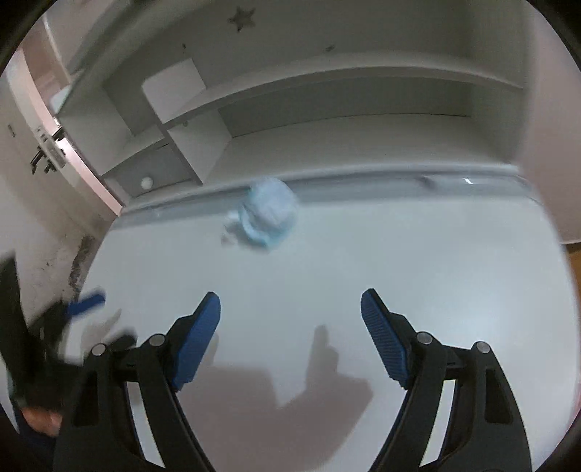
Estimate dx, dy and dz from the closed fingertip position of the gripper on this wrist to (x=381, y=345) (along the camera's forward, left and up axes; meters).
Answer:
(-0.044, -0.039, -0.011)

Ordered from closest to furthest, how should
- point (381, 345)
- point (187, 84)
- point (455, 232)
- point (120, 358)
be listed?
point (120, 358) < point (381, 345) < point (455, 232) < point (187, 84)

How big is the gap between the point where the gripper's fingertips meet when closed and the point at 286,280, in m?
0.076

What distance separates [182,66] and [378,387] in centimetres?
49.7

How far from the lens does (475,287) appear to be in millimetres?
143

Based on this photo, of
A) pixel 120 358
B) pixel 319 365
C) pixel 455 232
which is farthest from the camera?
pixel 455 232

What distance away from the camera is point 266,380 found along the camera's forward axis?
6.15 inches

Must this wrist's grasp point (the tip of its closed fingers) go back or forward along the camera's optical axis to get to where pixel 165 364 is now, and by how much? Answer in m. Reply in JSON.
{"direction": "back", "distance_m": 0.066}

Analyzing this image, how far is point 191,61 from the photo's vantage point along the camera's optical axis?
0.917 ft

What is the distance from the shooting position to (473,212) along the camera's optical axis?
18.1 centimetres

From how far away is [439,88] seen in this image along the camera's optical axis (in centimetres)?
25.5

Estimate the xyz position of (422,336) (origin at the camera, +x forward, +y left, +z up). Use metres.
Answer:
(0.071, -0.052, -0.038)

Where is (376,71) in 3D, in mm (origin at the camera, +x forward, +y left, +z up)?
(172, -90, 176)

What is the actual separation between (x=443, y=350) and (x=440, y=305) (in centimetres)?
11.1

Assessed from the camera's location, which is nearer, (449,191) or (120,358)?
(120,358)

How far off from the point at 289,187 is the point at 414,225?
0.517ft

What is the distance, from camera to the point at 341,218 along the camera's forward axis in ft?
0.745

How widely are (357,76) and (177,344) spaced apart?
0.265 m

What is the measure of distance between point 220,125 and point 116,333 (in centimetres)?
40.9

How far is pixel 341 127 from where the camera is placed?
0.331 m

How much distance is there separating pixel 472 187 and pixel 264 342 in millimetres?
285

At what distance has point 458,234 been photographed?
0.575 feet

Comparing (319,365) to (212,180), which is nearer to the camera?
(319,365)

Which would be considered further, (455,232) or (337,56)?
(337,56)

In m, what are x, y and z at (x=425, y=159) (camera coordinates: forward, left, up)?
(0.241, -0.177, 0.105)

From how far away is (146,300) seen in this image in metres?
0.241

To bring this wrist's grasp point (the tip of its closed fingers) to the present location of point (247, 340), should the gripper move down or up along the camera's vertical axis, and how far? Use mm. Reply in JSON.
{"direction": "down", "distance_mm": 53}
